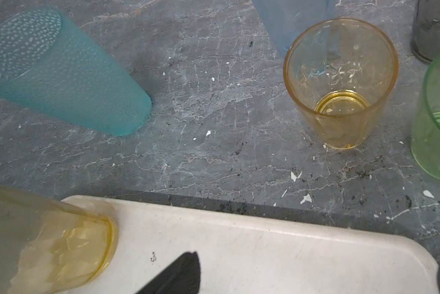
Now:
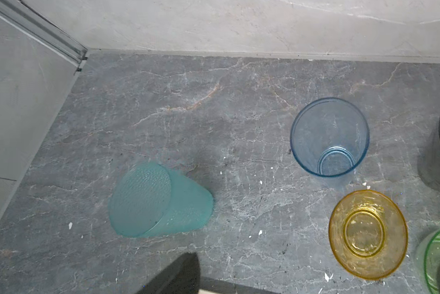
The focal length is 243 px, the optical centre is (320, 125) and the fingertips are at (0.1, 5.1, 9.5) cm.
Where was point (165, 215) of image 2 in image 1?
[41, 64]
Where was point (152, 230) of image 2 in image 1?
[19, 81]
